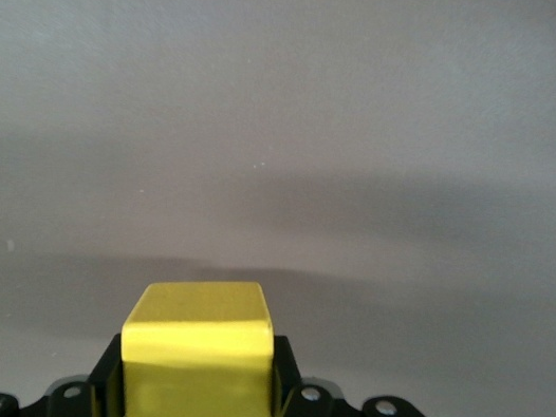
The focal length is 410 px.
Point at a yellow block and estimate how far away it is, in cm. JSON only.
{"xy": [197, 337], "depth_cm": 13.2}
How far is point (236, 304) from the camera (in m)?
0.153
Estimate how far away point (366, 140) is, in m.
0.209
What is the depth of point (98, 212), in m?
0.224
